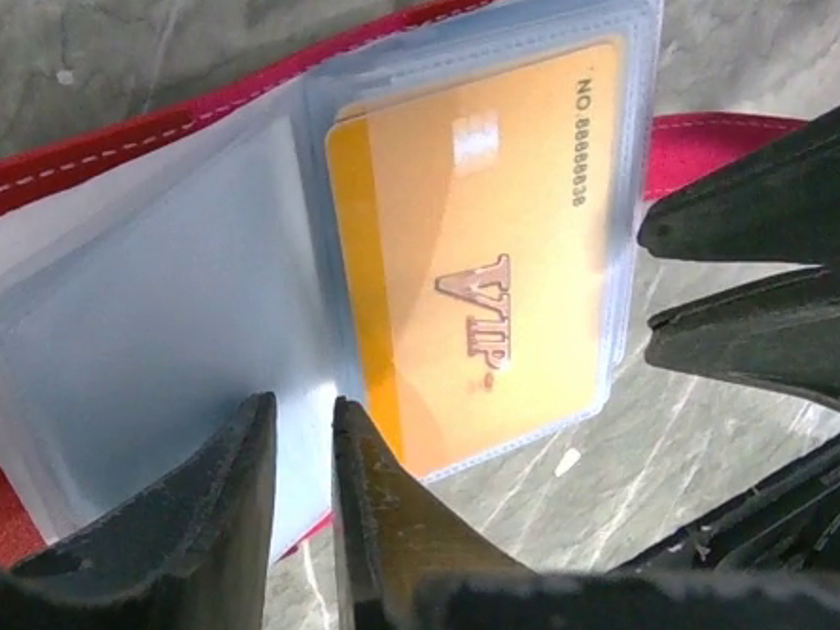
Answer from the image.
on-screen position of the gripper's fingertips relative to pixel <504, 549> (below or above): above
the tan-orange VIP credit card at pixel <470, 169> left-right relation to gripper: right
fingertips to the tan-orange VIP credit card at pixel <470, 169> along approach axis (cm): 2.7
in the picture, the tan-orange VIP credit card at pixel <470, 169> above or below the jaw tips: above
